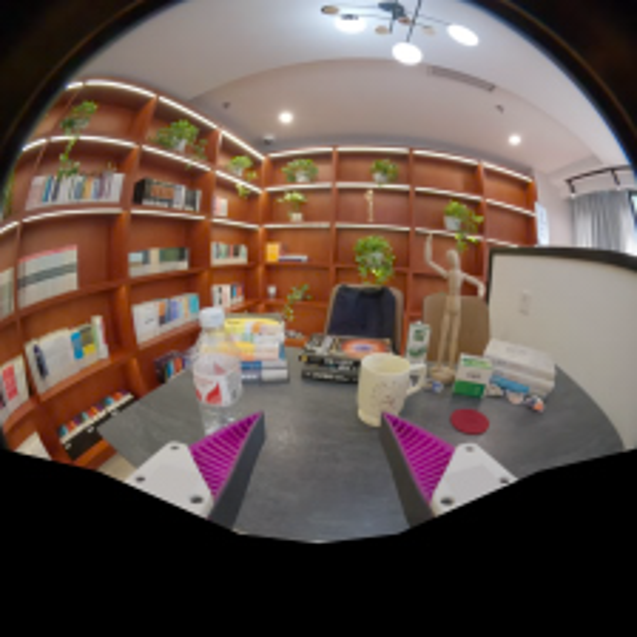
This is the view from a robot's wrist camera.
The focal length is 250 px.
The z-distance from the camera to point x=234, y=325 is 64 centimeters.
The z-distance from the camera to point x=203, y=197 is 175 centimeters.
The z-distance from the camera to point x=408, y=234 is 236 centimeters.
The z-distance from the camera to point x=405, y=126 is 174 centimeters.
